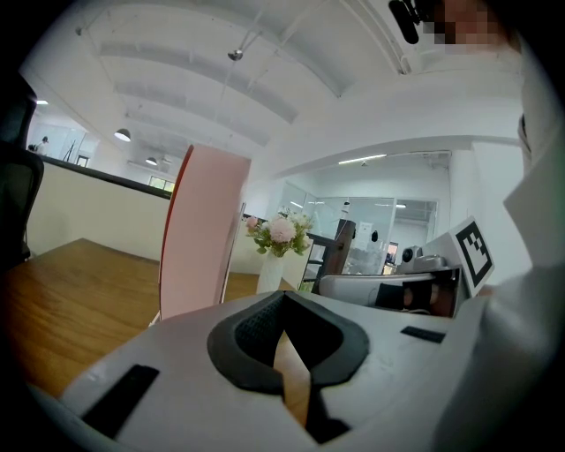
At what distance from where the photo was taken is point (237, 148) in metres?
4.076

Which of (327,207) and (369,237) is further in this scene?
(327,207)

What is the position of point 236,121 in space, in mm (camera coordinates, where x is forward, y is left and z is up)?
(2928, 1266, 2827)

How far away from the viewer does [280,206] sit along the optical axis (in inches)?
144.43

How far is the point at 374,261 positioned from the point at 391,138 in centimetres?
255.3

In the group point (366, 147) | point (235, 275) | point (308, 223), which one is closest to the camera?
point (308, 223)

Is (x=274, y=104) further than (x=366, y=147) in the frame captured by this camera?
Yes

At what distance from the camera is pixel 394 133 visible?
3.249 feet

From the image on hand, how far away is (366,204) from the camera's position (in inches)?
118.57

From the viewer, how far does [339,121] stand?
1632mm

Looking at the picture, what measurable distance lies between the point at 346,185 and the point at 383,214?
4.291ft

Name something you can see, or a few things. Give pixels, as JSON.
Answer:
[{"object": "chair", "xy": [16, 204]}]

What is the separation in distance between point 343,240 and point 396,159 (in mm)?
2539

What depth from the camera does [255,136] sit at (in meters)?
3.481

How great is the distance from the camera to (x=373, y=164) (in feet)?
8.486

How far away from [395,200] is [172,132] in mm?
6653

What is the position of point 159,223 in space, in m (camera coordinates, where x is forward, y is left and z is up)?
(0.427, 0.505, 0.009)

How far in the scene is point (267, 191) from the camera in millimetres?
3451
